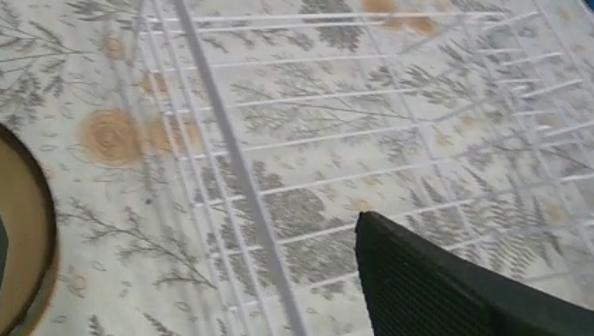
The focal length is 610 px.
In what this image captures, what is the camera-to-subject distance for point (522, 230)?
1.632 feet

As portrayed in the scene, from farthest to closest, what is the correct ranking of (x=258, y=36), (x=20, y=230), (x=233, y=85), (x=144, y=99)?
(x=258, y=36) → (x=233, y=85) → (x=144, y=99) → (x=20, y=230)

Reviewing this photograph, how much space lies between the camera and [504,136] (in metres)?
0.542

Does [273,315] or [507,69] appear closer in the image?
[273,315]

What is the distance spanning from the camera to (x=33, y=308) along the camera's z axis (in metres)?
0.221

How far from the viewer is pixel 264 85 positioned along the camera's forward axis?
0.438 meters

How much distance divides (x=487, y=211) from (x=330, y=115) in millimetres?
141

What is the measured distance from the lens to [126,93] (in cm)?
37.6

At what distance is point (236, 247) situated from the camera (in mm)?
367

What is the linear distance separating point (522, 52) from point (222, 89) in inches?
13.17

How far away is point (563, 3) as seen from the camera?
70.2 centimetres

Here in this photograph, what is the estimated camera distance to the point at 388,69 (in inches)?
20.14

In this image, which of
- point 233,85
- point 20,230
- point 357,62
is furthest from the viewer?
point 357,62

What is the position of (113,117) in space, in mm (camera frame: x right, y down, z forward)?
(-114, -31, 364)

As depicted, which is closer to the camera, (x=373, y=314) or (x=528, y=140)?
(x=373, y=314)

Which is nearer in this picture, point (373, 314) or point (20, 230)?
point (373, 314)

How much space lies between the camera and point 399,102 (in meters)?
0.500

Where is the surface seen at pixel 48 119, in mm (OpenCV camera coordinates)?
(-147, -29, 341)

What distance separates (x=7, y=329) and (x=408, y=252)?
6.37 inches

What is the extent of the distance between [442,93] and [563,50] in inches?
7.70

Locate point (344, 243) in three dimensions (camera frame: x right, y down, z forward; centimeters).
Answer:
(2.9, 4.9, 40.9)

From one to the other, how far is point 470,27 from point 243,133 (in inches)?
11.52

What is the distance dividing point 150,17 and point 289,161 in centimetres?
14.0
